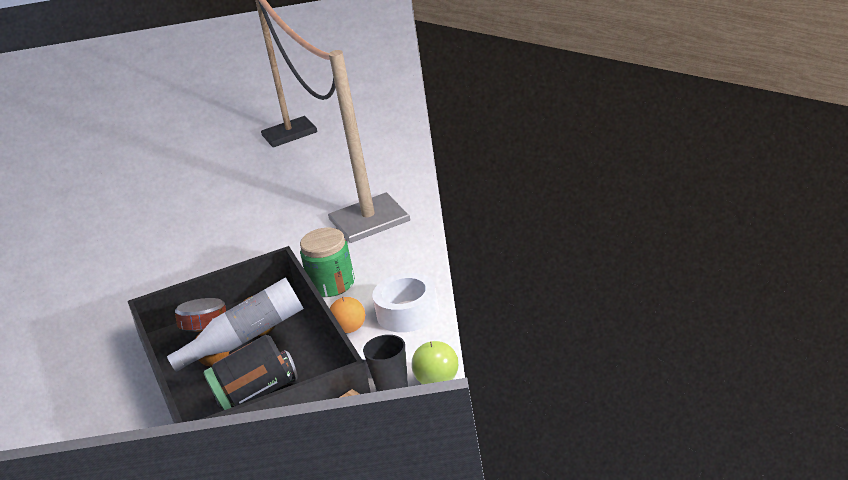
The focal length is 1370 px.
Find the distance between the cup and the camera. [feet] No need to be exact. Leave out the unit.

7

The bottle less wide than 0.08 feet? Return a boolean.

false

